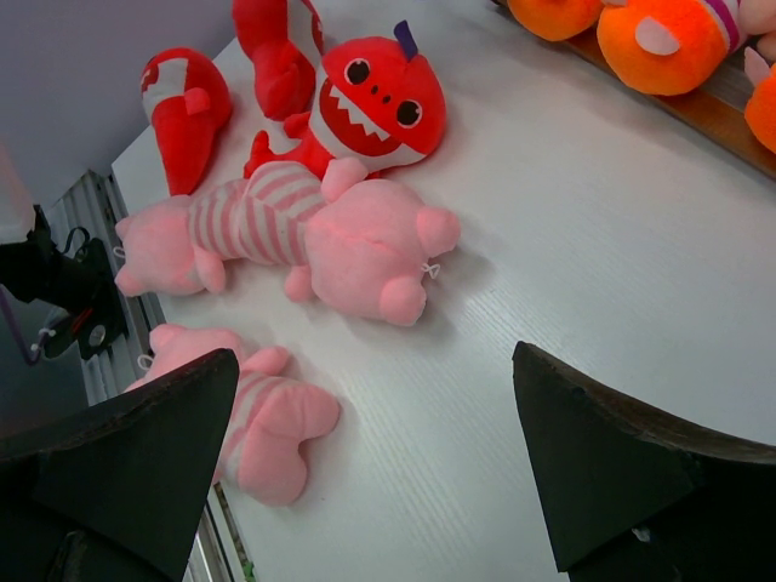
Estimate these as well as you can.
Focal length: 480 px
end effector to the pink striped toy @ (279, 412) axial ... 7.8 centimetres
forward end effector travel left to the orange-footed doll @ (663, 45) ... 22.4 centimetres
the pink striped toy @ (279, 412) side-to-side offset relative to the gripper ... left by 7.6 centimetres
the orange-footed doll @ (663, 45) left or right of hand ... right
